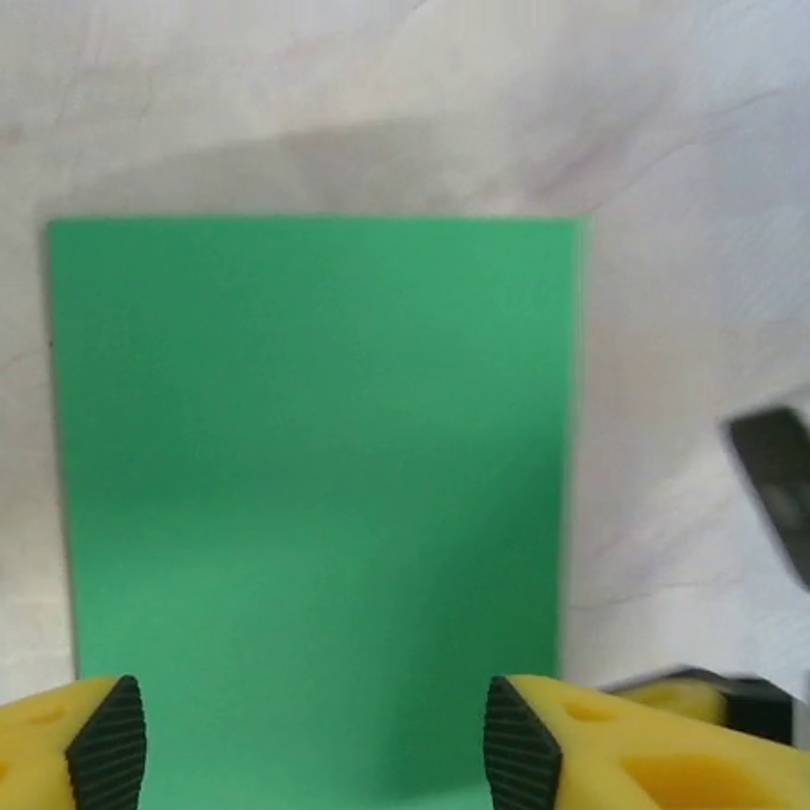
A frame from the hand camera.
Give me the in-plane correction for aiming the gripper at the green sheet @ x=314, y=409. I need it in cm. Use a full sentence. Pointing the fingers straight at the green sheet calls for a shift of 0.1 cm right and 2.1 cm up.
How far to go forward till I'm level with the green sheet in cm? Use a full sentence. The forward offset of the green sheet from the gripper's fingertips along the tool axis is 5.0 cm.
